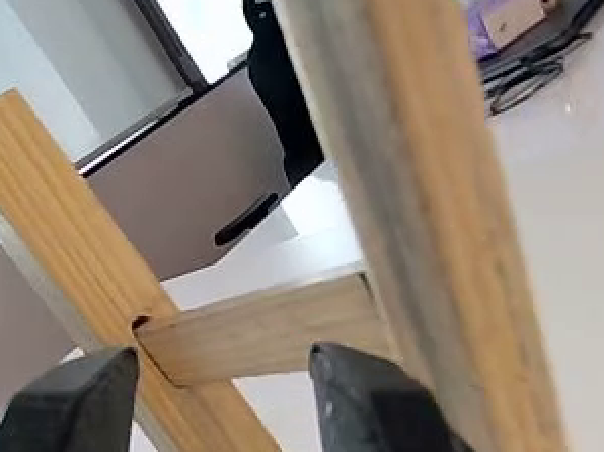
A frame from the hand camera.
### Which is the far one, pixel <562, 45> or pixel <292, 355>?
pixel <562, 45>

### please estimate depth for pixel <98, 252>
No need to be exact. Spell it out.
twenty-one centimetres

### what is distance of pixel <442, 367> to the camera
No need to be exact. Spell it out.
thirteen centimetres

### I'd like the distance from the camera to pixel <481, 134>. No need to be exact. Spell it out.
twelve centimetres

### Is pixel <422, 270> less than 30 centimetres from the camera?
yes

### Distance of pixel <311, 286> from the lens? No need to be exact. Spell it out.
fifteen centimetres

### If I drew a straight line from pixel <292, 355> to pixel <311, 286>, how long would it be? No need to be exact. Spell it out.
three centimetres

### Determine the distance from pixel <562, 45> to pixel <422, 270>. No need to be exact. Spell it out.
seventy-nine centimetres

